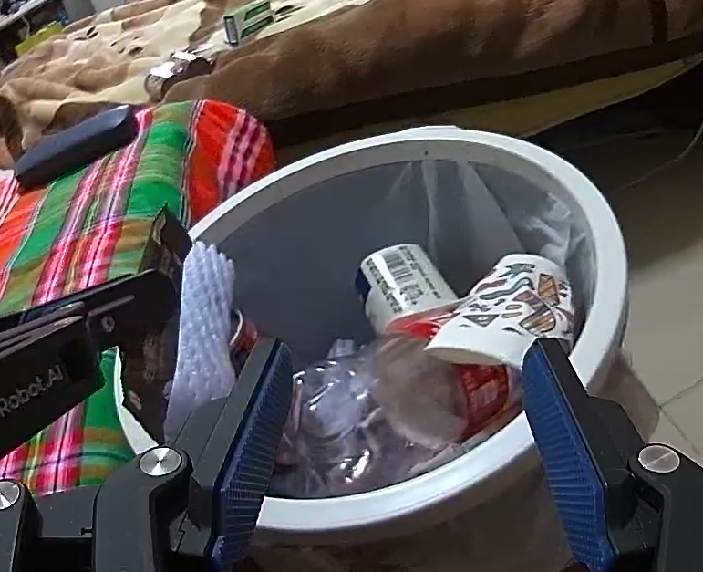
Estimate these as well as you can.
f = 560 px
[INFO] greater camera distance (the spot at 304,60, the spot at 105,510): spot at 304,60
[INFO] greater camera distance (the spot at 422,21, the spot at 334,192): spot at 422,21
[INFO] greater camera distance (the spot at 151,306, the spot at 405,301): spot at 405,301
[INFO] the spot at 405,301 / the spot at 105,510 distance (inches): 8.9
